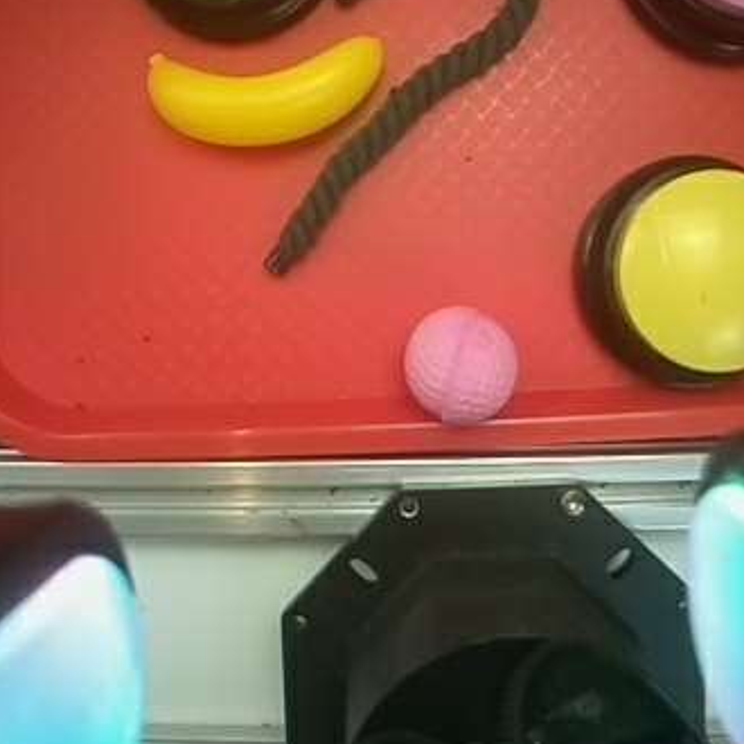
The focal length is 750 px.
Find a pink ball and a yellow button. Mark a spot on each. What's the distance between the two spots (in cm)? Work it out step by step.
Pink ball: pixel (463, 364), depth ≈ 25.8 cm
Yellow button: pixel (713, 267), depth ≈ 25.3 cm
Offset across the image ≈ 9.2 cm
Depth offset = 25.8 - 25.3 = 0.5 cm
Total distance = sqrt(offset across the image^2 + depth offset^2) = sqrt(9.2^2 + 0.5^2) = 9.2 cm
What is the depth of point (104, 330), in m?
0.287
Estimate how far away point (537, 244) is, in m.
0.290
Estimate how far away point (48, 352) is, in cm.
28.6
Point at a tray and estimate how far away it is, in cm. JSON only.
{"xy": [34, 339], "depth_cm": 28.7}
